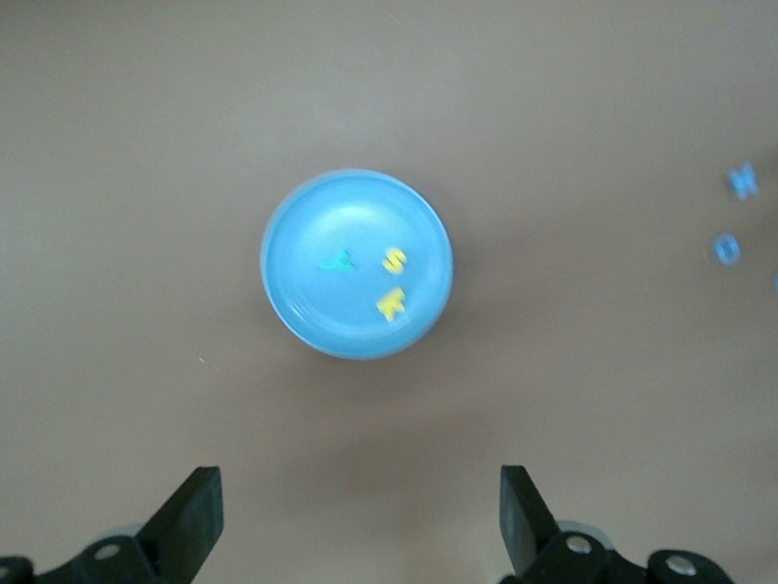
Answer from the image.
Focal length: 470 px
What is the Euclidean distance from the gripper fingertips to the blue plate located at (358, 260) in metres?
~0.362 m

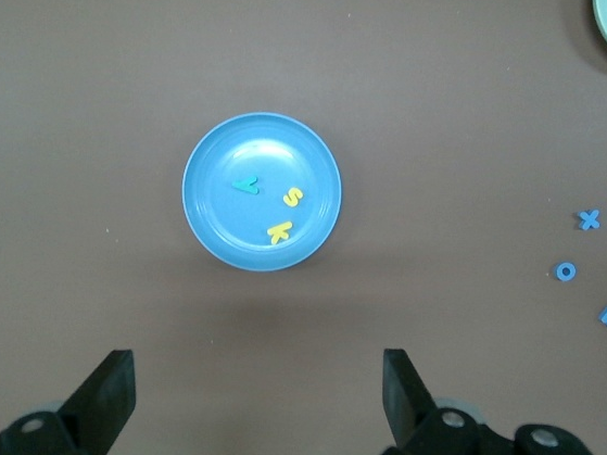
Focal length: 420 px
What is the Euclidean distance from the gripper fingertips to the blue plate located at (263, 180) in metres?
~0.387 m

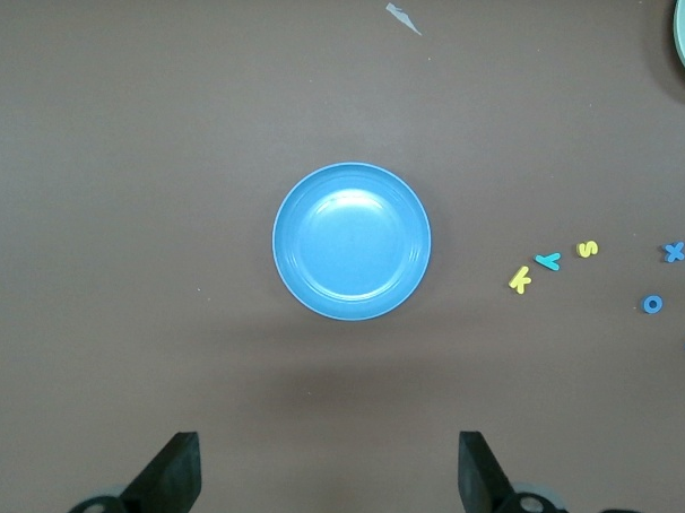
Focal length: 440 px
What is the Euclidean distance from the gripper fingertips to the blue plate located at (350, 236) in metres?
~0.417 m

